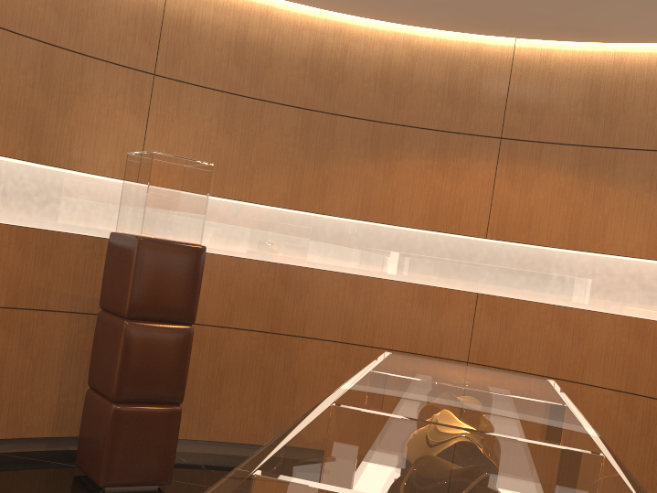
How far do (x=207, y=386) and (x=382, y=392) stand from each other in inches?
159

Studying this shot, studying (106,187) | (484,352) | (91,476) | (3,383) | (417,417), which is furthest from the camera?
(484,352)

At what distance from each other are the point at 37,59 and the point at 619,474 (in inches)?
177

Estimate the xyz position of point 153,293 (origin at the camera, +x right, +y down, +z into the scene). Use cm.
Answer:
(-102, 27, 470)

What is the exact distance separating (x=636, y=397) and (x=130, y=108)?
12.9 feet

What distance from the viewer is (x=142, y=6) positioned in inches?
214

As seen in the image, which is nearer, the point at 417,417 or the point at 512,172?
the point at 417,417

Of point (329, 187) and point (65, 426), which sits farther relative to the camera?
point (329, 187)

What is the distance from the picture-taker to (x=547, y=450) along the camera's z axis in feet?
5.10

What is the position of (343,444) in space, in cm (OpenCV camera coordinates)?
(2, 33, 134)

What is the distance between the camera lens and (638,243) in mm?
5616

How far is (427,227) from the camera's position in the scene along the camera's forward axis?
6044 mm

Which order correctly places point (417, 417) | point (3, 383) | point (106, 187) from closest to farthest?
point (417, 417) < point (3, 383) < point (106, 187)

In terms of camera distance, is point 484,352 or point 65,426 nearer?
point 65,426

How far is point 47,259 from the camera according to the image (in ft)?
16.9

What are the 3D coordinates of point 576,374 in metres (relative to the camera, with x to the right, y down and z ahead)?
(1.74, 0.90, 5.73)

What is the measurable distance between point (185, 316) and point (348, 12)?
2548mm

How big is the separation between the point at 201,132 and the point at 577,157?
268cm

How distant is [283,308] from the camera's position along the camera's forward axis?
596cm

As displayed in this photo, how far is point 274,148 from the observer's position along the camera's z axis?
5.91m

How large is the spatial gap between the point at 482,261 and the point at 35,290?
10.3ft

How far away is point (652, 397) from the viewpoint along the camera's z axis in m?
5.48

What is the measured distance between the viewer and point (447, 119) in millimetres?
6055
